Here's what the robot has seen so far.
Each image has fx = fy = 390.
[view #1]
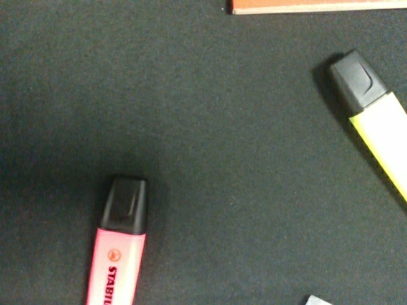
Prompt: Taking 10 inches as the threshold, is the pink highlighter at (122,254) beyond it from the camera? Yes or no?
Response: no

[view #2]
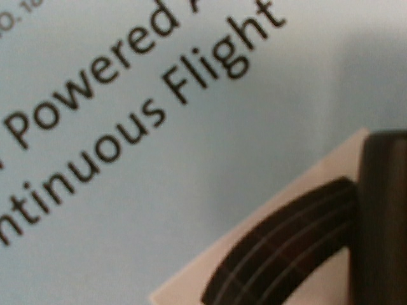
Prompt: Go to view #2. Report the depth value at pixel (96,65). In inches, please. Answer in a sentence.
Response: By my estimate, pixel (96,65) is 2.3 inches from the camera.

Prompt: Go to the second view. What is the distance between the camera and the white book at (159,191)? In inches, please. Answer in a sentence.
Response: The distance from the camera to the white book at (159,191) is 2.3 inches.

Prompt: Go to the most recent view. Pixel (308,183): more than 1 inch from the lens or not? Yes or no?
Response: yes

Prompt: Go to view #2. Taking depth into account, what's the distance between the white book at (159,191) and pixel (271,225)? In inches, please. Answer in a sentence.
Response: The distance of the white book at (159,191) from pixel (271,225) is about 0.7 inches.

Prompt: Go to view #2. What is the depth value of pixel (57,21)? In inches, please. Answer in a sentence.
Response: Pixel (57,21) has a depth from the camera of 2.3 inches.

